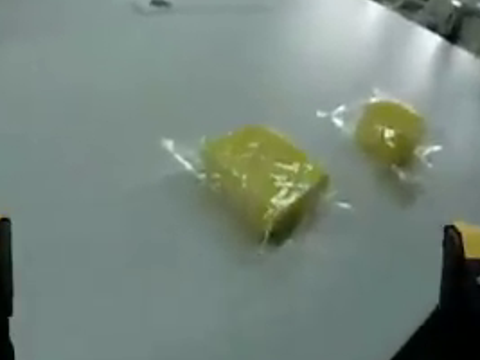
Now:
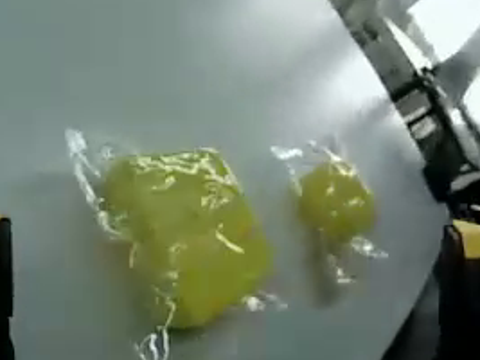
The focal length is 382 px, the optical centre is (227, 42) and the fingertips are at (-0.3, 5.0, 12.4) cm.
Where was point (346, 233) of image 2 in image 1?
[406, 149]
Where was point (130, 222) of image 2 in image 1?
[220, 177]
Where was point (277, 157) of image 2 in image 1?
[331, 120]
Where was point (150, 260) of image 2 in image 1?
[240, 197]
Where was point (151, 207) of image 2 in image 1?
[230, 165]
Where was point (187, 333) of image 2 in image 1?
[280, 237]
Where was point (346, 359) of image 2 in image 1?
[431, 243]
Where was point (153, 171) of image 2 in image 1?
[224, 144]
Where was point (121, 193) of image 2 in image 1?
[209, 163]
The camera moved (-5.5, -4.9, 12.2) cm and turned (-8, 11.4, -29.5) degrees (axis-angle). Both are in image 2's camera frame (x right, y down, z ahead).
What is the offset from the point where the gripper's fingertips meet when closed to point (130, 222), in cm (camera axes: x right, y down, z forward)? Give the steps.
Same point in image 1: (220, 177)
Lens distortion: too large to triangulate
Depth by eye ≈ 15.9 cm
Right of the camera ≈ -4.5 cm
Down from the camera ≈ 8.3 cm
From the fingertips = (right, down, depth) - fingertips = (-4.5, 8.3, 15.9) - (-0.3, 5.0, 12.4) = (-4.2, 3.3, 3.5) cm
Between the fingers? no
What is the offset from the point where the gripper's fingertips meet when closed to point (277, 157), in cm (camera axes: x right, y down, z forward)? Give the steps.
Same point in image 1: (331, 120)
Lens distortion: small
With the camera's turn undone = (331, 120) rotated by (8, -11.4, 29.5) degrees = (218, 87)
Disparity in y = 87 - 157 = -70 px
Pixels from centre = 87 - 42 = 45 px
Depth = (focal length · move down - pixels from centre · move ahead) / disparity = (382 · (-4.9) - 45 · 12.2) / (-70) = (-1871.8 - 549) / (-70) = -2420.8 / (-70) = 34.6 cm
Right of the camera ≈ 4.7 cm
Down from the camera ≈ 10.8 cm
From the fingertips = (right, down, depth) - fingertips = (4.7, 10.8, 34.6) - (-0.3, 5.0, 12.4) = (5.0, 5.8, 22.2) cm
Between the fingers? no
